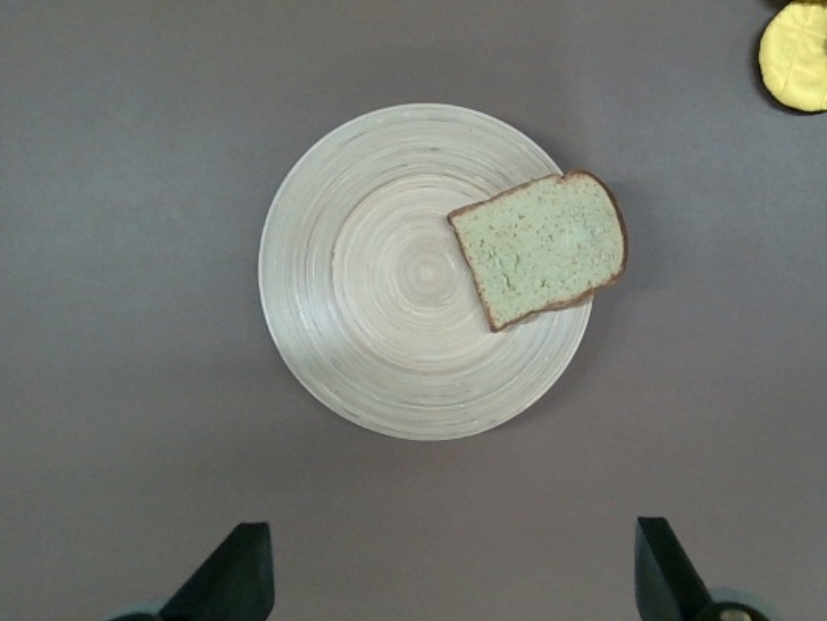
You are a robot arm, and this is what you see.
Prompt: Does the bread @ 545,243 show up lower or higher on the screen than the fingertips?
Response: Higher

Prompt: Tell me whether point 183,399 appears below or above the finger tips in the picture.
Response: Above

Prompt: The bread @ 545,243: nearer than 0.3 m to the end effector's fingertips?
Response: No

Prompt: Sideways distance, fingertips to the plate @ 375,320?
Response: Left: 0.104 m

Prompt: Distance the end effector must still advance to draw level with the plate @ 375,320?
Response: 0.420 m

